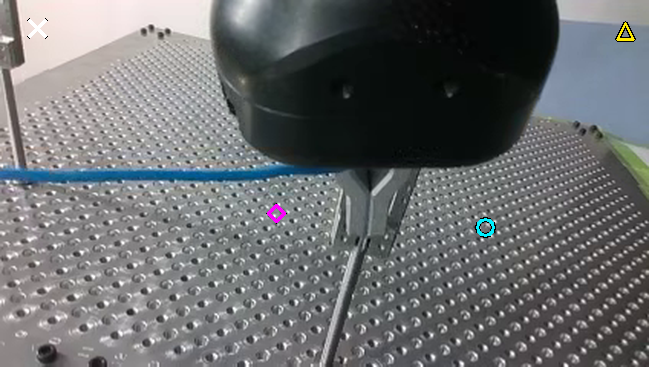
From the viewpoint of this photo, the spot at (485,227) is 482 mm away.
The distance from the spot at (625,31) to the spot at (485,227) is 988 mm.
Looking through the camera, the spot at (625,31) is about 1156 mm away.
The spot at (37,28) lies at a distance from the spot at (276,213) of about 1328 mm.
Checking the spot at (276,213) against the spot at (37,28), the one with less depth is the spot at (276,213).
